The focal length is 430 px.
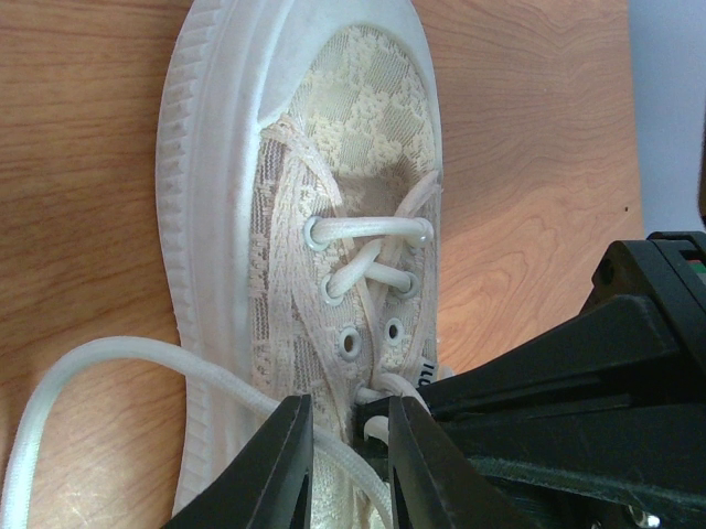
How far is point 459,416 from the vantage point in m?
0.11

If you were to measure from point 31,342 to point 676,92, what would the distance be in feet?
2.28

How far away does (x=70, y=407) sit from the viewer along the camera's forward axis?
0.376 ft

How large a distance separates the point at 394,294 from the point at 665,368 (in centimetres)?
7.2

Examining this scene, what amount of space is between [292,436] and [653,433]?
0.07 meters

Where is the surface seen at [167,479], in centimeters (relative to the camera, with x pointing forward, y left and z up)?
(13.3, 5.6, -6.6)

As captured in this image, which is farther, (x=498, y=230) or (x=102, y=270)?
(x=498, y=230)

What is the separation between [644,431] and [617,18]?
0.55m

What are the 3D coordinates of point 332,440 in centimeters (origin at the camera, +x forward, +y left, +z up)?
(10.3, 0.4, -4.2)

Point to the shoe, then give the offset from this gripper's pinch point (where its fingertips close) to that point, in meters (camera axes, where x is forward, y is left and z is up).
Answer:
(353,144), offset (0.044, -0.001, 0.074)

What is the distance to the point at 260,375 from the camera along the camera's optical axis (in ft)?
0.33

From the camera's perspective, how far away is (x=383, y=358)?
0.427 ft

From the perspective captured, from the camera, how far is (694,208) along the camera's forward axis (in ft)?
1.85

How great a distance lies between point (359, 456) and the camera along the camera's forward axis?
105 mm

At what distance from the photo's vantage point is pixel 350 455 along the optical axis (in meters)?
0.10

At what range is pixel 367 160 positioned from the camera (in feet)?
0.48

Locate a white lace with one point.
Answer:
[111,353]

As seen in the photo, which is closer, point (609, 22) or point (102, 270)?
point (102, 270)
